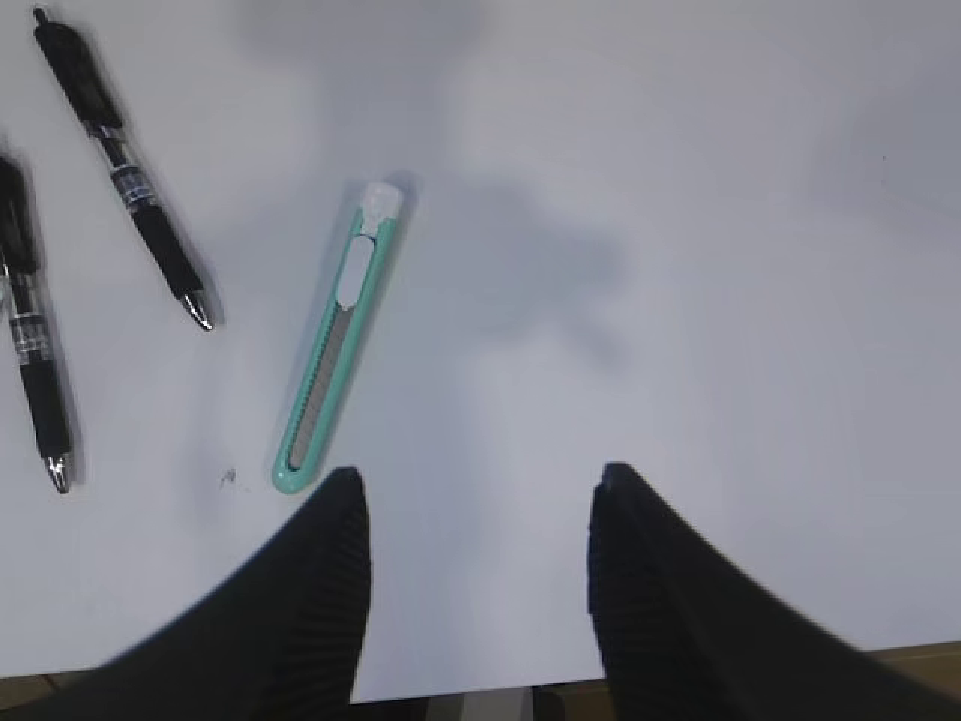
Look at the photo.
A ruler laid along the green utility knife would read about 128 mm.
Side to side, the width of the green utility knife is about 16 mm.
The green utility knife lies at roughly 291 mm from the camera.
